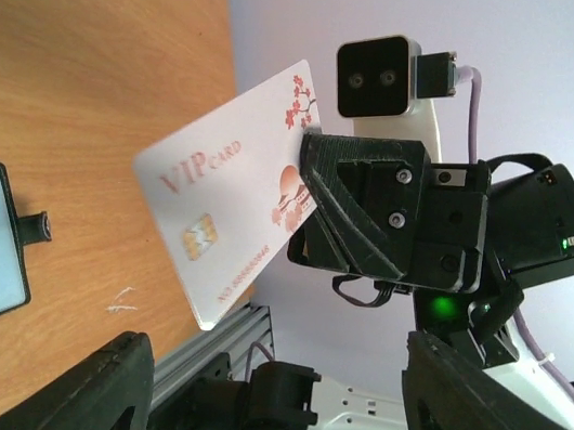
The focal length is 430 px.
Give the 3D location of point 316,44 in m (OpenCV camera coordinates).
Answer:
(0.054, -0.309, 0.762)

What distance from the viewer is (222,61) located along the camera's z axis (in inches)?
27.95

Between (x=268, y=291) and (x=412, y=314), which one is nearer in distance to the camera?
(x=412, y=314)

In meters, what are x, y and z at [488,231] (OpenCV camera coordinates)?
(0.125, 0.010, 0.265)

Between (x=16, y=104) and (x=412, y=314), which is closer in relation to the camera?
(x=16, y=104)

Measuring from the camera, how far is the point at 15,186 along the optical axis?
30.6 cm

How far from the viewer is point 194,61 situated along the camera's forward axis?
0.605 metres

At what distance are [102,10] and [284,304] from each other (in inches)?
22.79

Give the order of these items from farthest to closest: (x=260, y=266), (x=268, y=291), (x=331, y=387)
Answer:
(x=268, y=291), (x=331, y=387), (x=260, y=266)

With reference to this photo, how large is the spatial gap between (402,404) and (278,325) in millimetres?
379

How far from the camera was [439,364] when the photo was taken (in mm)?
82

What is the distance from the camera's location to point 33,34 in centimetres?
33.1

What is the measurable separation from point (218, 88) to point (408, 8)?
0.356m

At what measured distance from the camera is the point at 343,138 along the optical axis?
6.43 inches

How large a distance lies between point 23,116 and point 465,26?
671mm

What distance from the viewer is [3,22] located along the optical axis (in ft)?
1.001

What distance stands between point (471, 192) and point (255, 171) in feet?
0.399

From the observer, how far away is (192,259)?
11.1 centimetres

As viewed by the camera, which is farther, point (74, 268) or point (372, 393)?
point (372, 393)

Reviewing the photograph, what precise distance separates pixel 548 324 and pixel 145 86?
2.289 feet

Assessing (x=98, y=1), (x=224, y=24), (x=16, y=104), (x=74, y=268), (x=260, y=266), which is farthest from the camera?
(x=224, y=24)

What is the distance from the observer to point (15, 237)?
292 millimetres

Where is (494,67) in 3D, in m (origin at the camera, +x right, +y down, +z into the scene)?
(0.338, -0.240, 0.690)
